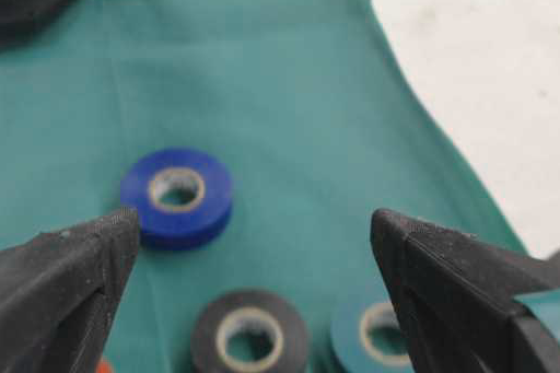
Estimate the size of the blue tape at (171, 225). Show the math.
Physical size ~ 7.2 cm
Edge pixels: (120, 199), (231, 199)
Size in the image = 231 - 120 = 111 px
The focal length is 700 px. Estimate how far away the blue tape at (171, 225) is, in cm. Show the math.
Distance = focal length * physical size / size in the image = 700 * 7.2 / 111 = 45.4 cm
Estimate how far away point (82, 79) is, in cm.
55.6
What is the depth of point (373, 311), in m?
0.403
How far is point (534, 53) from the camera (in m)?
1.833
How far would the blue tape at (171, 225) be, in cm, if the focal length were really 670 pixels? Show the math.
Distance = focal length * physical size / size in the image = 670 * 7.2 / 111 = 43.5 cm
